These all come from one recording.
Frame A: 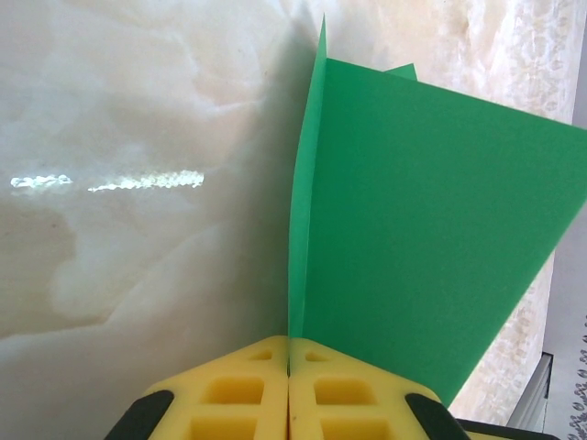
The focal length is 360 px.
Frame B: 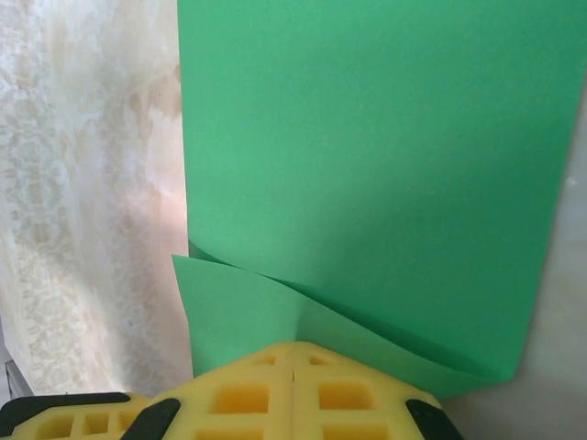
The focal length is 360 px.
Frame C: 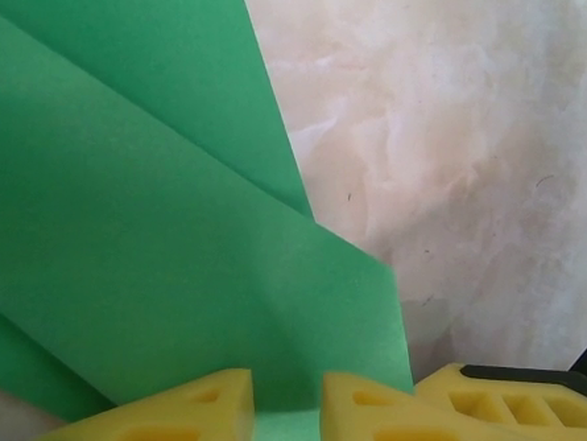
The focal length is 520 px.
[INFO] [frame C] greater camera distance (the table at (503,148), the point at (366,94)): the table at (503,148)
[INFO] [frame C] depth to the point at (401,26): 119 millimetres
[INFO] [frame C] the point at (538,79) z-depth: 168 millimetres
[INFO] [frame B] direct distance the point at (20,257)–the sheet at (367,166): 379 millimetres
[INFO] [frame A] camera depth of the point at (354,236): 102 millimetres
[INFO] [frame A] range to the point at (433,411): 58 millimetres
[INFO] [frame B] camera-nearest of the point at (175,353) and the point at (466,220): the point at (466,220)
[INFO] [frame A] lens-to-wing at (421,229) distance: 95 millimetres
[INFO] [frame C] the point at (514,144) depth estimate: 163 millimetres
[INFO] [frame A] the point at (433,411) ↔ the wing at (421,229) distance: 48 millimetres
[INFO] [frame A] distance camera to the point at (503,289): 90 millimetres
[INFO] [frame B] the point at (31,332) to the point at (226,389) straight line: 384 millimetres
